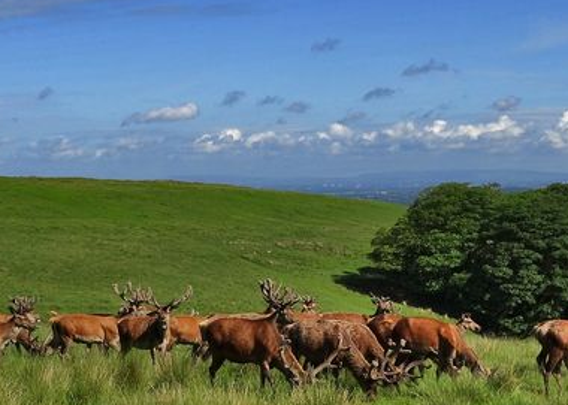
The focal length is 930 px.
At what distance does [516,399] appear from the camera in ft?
47.4

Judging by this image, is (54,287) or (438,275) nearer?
(54,287)

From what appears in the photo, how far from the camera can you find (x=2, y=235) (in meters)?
65.2

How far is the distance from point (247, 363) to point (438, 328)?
3712mm

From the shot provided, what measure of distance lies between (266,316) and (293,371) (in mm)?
2371

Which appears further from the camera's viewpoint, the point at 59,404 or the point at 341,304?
the point at 341,304

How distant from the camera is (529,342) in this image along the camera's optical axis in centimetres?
2923

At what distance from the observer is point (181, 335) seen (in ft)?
72.6

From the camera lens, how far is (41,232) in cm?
6887

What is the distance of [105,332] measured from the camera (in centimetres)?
2173

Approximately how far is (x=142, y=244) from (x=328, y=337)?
53755 mm

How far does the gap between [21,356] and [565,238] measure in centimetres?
5478

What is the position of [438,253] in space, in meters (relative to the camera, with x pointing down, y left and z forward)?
(4.09, -12.44, 75.74)

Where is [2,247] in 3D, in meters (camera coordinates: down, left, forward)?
(3.00, 18.76, 60.78)

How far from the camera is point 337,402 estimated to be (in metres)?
11.7

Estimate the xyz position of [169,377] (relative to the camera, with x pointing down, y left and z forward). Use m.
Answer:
(3.04, 1.99, 16.07)

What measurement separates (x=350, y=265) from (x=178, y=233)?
14.4 meters

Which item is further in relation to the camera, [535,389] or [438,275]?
[438,275]

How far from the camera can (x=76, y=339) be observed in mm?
21537

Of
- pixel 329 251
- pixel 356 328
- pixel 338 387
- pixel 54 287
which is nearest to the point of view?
pixel 338 387

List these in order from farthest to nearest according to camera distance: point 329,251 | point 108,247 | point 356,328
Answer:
point 329,251 → point 108,247 → point 356,328

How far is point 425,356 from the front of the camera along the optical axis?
55.1 feet

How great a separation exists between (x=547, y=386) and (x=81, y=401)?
7.92m
